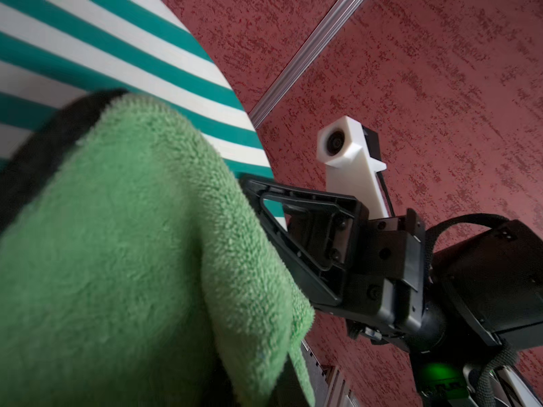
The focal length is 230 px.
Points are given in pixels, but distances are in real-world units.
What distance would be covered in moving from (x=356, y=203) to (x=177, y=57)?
0.423 feet

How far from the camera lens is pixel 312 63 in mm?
620

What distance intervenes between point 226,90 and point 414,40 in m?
0.581

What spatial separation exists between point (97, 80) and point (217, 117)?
0.054 metres

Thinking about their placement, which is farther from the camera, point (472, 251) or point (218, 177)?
point (472, 251)

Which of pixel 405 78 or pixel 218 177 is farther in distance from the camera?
pixel 405 78

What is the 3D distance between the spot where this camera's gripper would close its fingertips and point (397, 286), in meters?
0.079

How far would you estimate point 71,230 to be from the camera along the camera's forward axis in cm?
4.9

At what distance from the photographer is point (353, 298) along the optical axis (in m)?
0.126

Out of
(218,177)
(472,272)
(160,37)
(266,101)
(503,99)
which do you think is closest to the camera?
(218,177)

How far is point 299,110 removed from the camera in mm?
656

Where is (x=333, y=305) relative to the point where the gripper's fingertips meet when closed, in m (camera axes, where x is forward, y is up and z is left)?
(0.033, -0.003, -0.041)

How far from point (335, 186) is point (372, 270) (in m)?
0.082

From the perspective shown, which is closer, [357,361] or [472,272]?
[472,272]

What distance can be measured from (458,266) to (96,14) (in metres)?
0.248

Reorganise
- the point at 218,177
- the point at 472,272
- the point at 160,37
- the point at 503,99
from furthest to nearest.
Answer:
the point at 503,99 > the point at 472,272 > the point at 160,37 > the point at 218,177

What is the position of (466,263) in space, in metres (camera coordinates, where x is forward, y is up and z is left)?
(0.170, -0.039, -0.135)

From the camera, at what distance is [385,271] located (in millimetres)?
128

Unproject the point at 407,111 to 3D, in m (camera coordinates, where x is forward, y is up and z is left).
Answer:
(0.545, 0.197, -0.309)

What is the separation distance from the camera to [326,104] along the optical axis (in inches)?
24.44

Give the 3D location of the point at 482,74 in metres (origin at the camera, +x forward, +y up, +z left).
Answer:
(0.480, 0.238, -0.414)

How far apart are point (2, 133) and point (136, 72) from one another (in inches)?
2.06

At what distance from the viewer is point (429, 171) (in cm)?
54.5

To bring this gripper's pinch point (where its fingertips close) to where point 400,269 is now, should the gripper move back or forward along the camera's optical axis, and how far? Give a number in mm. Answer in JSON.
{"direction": "forward", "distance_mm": 29}

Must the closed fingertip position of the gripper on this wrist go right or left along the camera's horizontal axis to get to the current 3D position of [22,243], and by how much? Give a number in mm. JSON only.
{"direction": "left", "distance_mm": 45}

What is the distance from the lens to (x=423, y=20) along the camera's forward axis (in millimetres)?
506

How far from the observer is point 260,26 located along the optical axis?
0.457 meters
